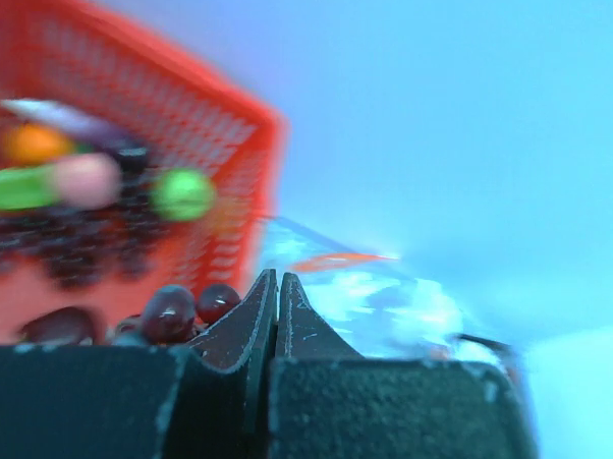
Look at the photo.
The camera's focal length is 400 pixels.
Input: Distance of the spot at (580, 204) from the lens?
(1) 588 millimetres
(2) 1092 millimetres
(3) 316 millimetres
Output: (1) 588 millimetres
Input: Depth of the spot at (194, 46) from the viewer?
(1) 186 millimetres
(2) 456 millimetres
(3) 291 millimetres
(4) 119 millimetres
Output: (2) 456 millimetres
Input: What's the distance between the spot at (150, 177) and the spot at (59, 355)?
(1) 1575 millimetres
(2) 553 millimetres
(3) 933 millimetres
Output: (2) 553 millimetres
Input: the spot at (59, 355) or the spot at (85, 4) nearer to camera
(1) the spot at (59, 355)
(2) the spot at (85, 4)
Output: (1) the spot at (59, 355)
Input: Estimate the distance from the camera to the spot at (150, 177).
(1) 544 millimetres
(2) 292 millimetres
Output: (1) 544 millimetres
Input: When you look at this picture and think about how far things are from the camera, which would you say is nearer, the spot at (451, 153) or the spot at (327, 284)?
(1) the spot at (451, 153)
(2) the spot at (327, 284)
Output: (1) the spot at (451, 153)
